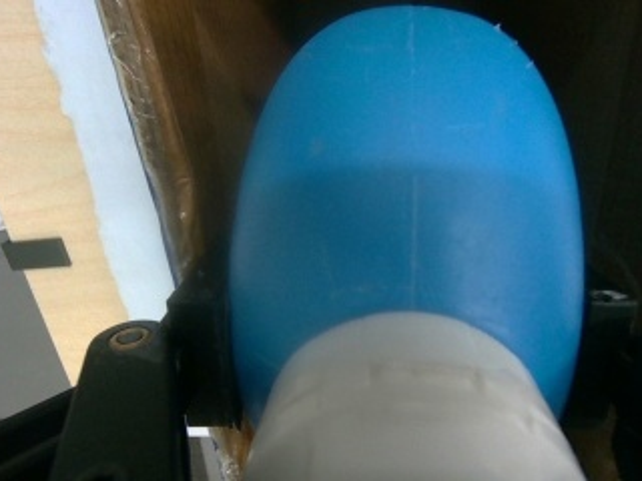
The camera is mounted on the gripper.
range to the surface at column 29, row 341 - 119.1cm.
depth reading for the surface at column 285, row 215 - 6.9cm.
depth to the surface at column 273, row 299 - 6.9cm.
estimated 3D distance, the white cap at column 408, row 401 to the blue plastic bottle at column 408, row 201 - 2.8cm.
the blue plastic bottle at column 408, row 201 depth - 6.3cm.
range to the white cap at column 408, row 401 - 4.9cm.
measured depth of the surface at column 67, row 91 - 24.2cm.
